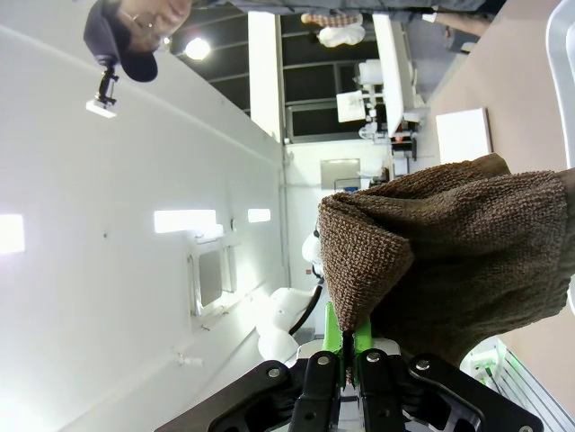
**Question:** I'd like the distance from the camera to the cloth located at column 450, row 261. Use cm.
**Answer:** 12.8cm

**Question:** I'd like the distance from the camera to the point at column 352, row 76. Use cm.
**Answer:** 576.5cm

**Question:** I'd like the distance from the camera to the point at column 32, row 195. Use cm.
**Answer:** 130.9cm

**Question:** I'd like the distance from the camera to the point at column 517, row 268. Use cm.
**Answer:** 11.7cm

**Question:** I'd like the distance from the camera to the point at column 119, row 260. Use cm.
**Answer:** 196.8cm

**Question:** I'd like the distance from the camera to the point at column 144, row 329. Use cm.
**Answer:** 214.8cm

